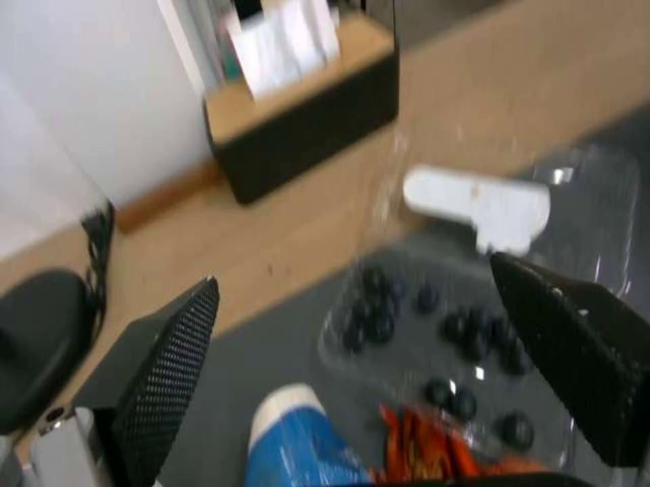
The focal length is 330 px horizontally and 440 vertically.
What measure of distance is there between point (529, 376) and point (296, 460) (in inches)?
7.17

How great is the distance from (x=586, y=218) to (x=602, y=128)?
0.122 m

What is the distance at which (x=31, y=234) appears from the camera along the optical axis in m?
0.443

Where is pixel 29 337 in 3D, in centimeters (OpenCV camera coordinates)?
(-33.6, 7.8, 37.1)

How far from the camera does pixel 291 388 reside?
28.0 cm

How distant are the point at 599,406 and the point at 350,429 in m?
0.222

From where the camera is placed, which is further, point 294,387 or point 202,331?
point 294,387

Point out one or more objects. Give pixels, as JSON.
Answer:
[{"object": "clear tray", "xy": [474, 283]}]

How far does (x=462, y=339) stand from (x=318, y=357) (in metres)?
0.128

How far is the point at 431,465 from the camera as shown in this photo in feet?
0.761

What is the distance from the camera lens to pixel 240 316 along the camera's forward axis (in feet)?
1.171

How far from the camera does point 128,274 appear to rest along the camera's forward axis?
428mm

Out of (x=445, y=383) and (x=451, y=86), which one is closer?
(x=445, y=383)

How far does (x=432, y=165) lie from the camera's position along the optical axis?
1.355 feet

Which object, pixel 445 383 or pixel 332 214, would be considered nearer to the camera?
pixel 445 383

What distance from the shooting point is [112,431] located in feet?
0.225

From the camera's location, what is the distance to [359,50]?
448mm

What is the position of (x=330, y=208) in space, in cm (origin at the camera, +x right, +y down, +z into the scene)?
(0.8, -3.5, 41.3)
